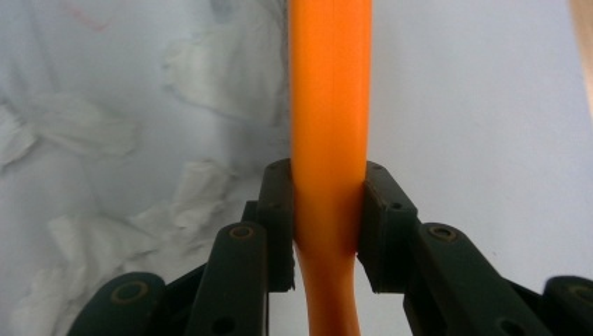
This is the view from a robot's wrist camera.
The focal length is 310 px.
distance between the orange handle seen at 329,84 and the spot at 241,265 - 2.0 inches
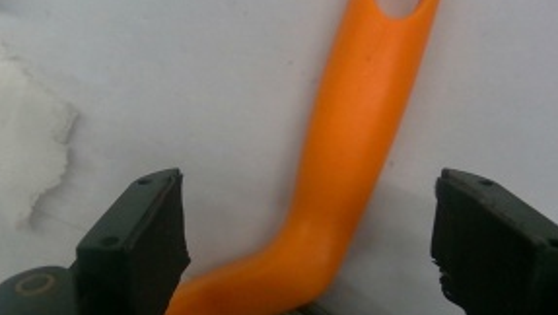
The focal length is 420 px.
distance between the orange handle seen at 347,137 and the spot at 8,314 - 3.3 inches
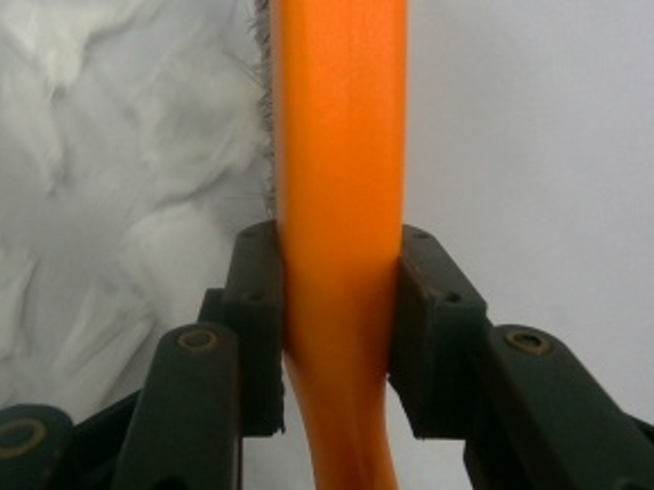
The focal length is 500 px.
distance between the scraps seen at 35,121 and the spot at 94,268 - 2.2 inches
